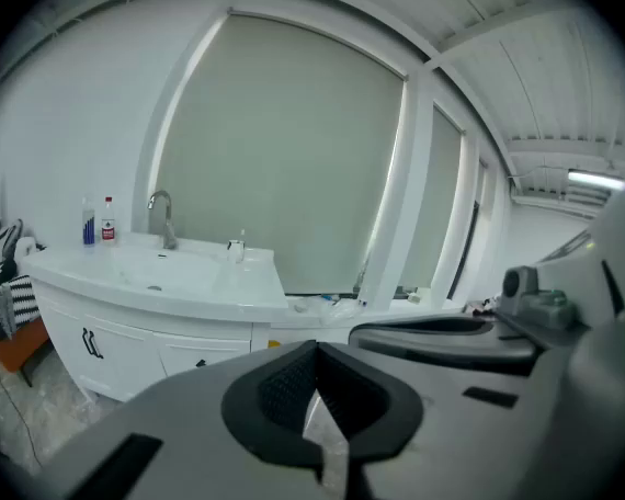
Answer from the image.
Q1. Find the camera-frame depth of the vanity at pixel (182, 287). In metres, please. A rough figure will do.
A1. roughly 0.60 m

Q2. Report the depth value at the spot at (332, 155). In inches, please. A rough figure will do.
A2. roughly 42 in

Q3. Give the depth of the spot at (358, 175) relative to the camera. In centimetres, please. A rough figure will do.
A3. roughly 116 cm

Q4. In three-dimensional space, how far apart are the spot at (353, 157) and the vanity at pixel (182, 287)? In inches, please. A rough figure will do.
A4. roughly 51 in

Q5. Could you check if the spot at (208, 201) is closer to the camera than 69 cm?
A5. no

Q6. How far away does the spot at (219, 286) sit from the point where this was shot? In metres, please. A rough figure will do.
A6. roughly 0.50 m

